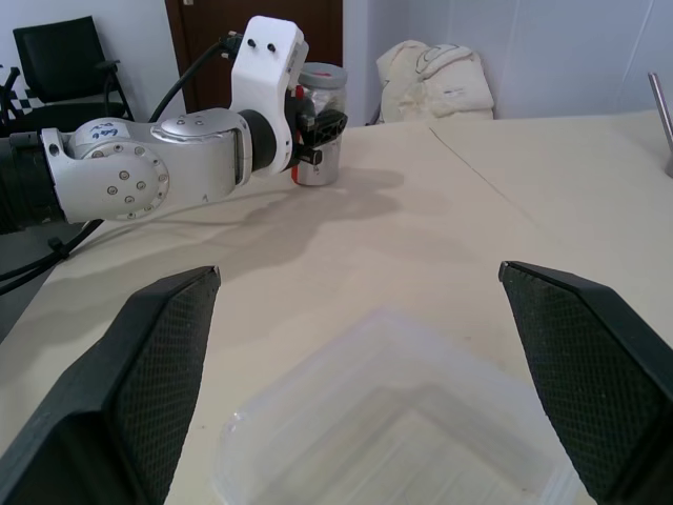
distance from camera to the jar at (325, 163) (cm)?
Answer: 42.5 cm.
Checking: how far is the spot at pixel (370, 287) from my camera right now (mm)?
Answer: 305 mm.
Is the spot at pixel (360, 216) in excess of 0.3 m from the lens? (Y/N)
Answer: Y.
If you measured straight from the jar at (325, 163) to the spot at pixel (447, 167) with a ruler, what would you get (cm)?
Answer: 16.3 cm.
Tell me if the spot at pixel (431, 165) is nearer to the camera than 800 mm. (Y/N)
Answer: Y.
